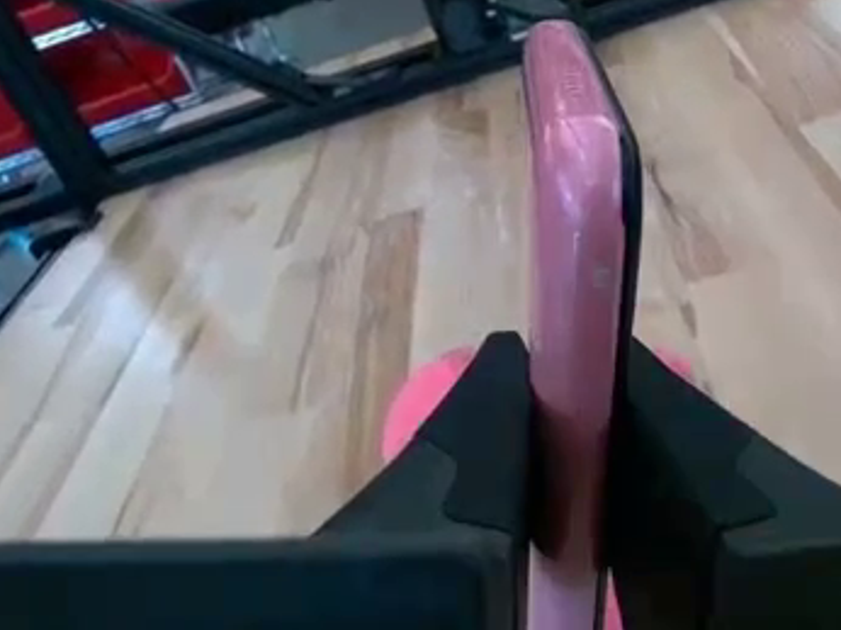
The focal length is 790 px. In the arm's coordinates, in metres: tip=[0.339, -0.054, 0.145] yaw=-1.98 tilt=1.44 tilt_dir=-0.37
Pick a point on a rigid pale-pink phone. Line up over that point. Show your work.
Rigid pale-pink phone: at (574, 215)
Spot straight below the gripper: below the picture
Error right in the picture ≈ 0.008 m
Error up in the picture ≈ -0.026 m (measured in the arm's xy plane; from this camera angle, the point appears above the landing spot)
Picture right, in the arm's axes = (cos(yaw), sin(yaw)) = (cos(-1.98), sin(-1.98)) = (-0.398, -0.917)
Picture up, in the arm's axes = (-sin(yaw), cos(yaw)) = (0.917, -0.398)
Move = error right × picture right + error up × picture up = 0.008 × (-0.398, -0.917) + (-0.026) × (0.917, -0.398) = (-0.027, 0.003) m
Goal = tip + move = (0.339, -0.054) + (-0.027, 0.003) = (0.312, -0.051) m
Distance to move = √((-0.027)² + 0.003²) = 0.027 m
Lined up before moving (within 0.02 m)? 0.027 ≥ 0.02, so no
